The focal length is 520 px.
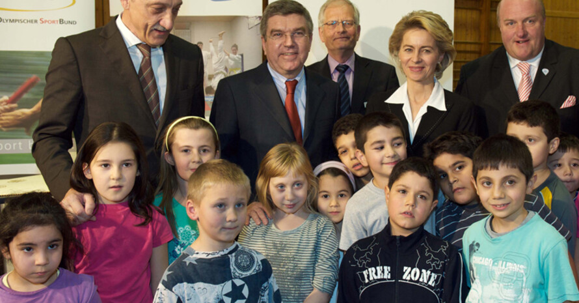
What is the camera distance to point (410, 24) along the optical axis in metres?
2.89

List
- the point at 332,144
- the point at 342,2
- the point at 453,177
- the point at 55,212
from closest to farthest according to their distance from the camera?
the point at 55,212 → the point at 453,177 → the point at 332,144 → the point at 342,2

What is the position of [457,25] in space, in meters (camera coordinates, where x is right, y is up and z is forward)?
(2.62, 1.98, 8.21)

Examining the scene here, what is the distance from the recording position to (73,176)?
217 centimetres

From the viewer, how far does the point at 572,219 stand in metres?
2.34

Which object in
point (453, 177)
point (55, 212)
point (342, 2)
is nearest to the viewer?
point (55, 212)

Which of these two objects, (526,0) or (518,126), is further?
(526,0)

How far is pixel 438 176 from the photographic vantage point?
224cm

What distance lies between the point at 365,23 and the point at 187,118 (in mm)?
2696

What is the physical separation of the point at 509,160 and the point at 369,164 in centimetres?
65

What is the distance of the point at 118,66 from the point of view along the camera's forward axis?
2.51 metres

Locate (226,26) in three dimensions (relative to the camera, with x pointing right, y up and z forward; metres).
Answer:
(-0.53, 1.05, 4.39)

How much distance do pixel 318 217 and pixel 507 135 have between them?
865 millimetres

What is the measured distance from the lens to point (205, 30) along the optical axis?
4.36 m

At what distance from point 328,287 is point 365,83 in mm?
1668

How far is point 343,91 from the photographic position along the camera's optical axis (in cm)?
349

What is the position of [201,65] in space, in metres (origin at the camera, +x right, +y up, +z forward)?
(-0.48, 0.47, 2.87)

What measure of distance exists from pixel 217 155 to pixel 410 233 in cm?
97

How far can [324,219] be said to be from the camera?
2.32 metres

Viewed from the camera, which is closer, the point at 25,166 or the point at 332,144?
the point at 332,144

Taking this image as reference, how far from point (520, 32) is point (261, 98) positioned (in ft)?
5.36

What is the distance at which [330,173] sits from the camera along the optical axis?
264cm
